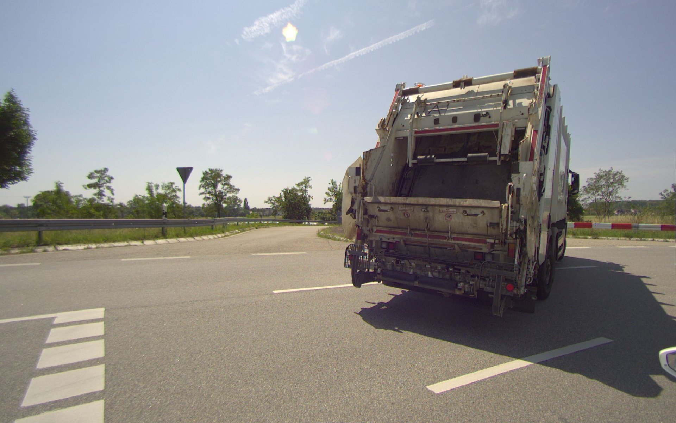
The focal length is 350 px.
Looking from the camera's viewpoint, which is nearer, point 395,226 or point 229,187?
point 395,226

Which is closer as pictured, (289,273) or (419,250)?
(419,250)

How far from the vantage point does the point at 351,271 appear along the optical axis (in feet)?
16.4

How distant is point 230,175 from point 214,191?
274cm

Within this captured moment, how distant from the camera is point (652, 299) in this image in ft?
19.3

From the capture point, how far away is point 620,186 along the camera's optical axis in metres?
33.2

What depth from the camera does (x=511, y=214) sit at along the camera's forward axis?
3853 millimetres

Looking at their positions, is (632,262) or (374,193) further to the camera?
(632,262)

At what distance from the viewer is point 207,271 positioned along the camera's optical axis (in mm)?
7183

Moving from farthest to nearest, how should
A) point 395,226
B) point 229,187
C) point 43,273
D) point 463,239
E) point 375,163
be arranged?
point 229,187
point 43,273
point 375,163
point 395,226
point 463,239

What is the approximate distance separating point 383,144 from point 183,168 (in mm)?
12579

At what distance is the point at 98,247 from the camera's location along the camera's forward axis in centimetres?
987

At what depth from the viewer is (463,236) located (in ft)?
13.9

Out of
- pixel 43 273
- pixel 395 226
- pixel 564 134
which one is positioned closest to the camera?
pixel 395 226

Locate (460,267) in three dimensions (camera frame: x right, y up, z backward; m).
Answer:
(1.61, -0.68, -4.65)

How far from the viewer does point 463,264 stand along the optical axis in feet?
15.0

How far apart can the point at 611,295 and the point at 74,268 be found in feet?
33.7

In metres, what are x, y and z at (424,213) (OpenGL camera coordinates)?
(1.07, 0.00, -4.41)

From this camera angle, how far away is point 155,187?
2627 centimetres

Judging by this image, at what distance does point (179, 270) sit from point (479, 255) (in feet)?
19.2

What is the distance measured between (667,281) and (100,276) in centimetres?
1142

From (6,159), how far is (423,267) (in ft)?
62.4

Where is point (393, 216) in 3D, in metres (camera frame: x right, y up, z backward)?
(0.71, -0.03, -4.66)
